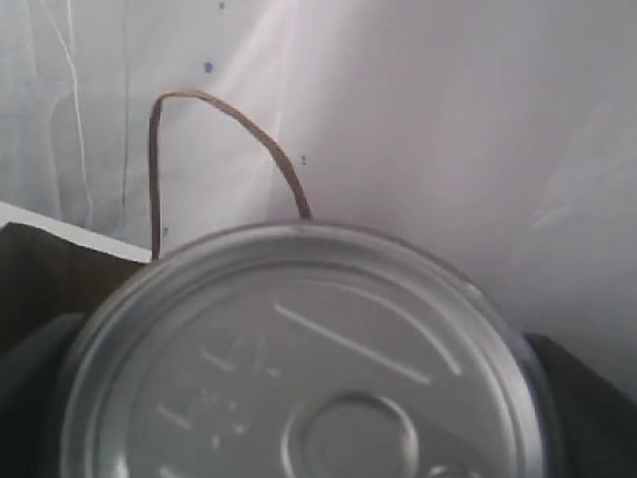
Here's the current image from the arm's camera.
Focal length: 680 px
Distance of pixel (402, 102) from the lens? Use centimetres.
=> Roughly 56.2 centimetres from the viewpoint.
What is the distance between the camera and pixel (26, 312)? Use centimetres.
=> 28.9 centimetres from the camera.
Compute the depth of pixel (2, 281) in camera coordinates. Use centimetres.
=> Maybe 28.4 centimetres.
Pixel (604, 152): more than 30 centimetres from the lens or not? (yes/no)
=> Yes
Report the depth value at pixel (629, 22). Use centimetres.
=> The depth is 47.5 centimetres.
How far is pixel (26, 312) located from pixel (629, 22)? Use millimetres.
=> Estimated: 428 millimetres.
